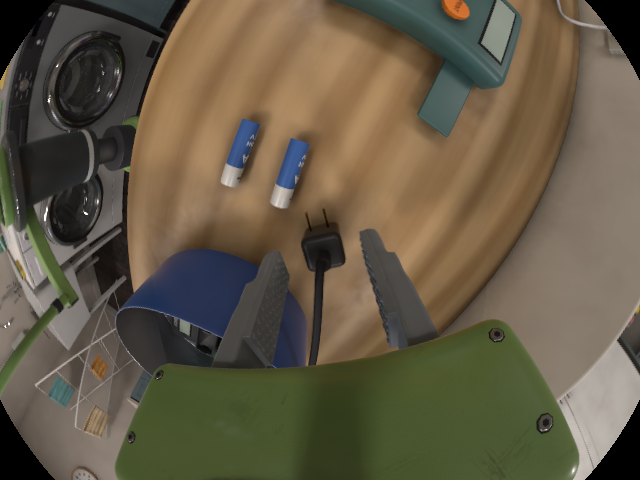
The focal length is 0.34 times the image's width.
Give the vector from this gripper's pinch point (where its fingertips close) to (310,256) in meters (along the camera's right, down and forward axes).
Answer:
(-0.008, 0.005, -0.003)

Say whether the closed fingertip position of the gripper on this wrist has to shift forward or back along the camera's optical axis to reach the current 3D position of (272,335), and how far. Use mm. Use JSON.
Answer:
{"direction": "back", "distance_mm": 53}

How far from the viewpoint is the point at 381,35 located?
0.102 m

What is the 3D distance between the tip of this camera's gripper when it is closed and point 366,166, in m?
0.068

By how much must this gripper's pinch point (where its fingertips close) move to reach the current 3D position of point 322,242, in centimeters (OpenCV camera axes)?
(0.0, -0.4, -0.6)

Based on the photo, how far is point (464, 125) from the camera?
0.130 metres

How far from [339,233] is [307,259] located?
0.028 m

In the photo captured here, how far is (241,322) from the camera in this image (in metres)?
0.080

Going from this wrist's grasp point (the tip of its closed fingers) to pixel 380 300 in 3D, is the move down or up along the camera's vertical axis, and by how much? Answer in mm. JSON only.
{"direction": "down", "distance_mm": 17}

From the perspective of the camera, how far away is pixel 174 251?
184mm

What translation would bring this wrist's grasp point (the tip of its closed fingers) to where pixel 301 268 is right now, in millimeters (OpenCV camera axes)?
(-18, 20, 44)

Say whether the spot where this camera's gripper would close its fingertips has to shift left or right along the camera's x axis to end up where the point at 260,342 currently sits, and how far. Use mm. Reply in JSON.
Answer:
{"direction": "left", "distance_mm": 26}

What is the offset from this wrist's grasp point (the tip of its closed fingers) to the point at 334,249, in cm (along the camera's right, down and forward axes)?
(0.8, 0.1, -0.5)

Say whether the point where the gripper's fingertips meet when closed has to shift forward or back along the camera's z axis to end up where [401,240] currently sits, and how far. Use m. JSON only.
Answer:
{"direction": "forward", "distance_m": 0.030}

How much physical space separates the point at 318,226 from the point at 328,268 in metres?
0.041

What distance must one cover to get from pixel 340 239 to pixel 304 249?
0.081ft

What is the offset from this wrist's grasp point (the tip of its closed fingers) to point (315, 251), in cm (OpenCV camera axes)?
(-0.5, 0.2, -0.4)

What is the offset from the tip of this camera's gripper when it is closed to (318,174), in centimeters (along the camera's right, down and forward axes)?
(-0.3, -5.4, 0.7)

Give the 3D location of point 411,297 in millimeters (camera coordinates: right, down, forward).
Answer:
(32, 20, 70)

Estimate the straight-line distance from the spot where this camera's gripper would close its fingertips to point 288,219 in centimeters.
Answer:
4.1
